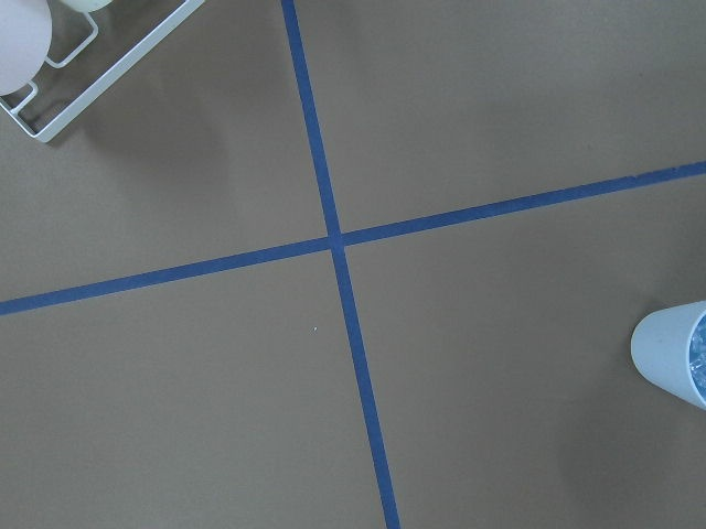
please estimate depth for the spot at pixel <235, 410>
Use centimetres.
38.2 centimetres
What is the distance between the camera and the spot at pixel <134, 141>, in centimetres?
39.5 centimetres
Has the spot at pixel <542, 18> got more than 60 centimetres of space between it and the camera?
Nope
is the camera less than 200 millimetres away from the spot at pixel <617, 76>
Nope
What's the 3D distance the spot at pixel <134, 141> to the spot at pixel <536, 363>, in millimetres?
349 millimetres
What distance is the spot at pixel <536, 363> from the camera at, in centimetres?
38.3 centimetres
